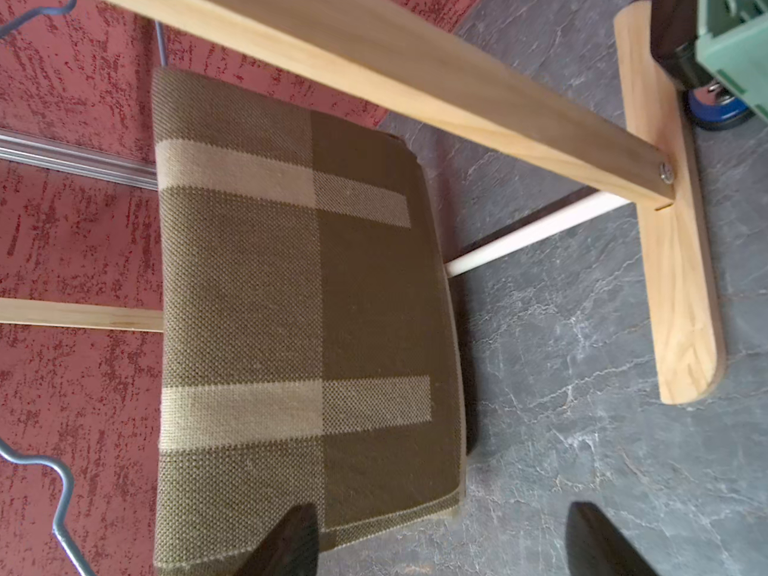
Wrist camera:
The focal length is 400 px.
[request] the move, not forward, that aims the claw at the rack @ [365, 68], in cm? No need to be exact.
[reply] 2 to the left, 9 up
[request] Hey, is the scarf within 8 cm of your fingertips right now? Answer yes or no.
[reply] no
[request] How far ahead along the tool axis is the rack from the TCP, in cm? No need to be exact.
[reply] 7
